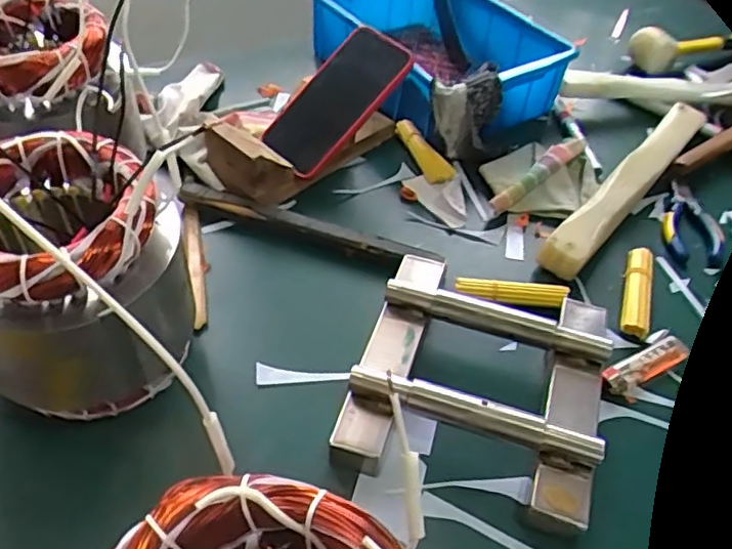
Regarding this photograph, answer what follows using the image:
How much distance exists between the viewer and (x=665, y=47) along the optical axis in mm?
862

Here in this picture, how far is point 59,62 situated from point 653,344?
0.528m

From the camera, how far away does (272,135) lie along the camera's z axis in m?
0.680

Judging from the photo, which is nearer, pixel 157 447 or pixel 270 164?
pixel 157 447

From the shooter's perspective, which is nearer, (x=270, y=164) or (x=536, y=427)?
(x=536, y=427)

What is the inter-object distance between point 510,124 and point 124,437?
54.4 centimetres

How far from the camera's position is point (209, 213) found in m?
0.614

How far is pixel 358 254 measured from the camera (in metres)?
0.594

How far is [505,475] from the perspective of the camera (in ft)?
1.497

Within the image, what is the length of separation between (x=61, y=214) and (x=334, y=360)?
0.862 feet

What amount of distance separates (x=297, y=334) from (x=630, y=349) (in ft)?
0.963

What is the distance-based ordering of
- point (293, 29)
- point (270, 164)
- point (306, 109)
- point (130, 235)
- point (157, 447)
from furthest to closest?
point (293, 29), point (306, 109), point (270, 164), point (157, 447), point (130, 235)

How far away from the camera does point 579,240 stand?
582 millimetres

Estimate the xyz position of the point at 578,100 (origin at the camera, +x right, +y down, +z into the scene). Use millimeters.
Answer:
(267, -217, 806)

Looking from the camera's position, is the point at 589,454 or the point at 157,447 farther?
the point at 157,447

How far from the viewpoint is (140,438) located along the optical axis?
47.2cm

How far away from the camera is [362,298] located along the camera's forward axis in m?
0.587

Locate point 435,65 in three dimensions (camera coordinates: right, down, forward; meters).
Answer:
(0.090, -0.270, 0.829)

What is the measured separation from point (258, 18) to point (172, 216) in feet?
1.782

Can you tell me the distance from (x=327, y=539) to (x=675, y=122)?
673 mm

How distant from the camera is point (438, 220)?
64.5 cm

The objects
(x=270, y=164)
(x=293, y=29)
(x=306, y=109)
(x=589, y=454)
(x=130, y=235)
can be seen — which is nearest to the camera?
(x=130, y=235)

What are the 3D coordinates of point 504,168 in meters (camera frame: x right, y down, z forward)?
(0.148, -0.114, 0.691)
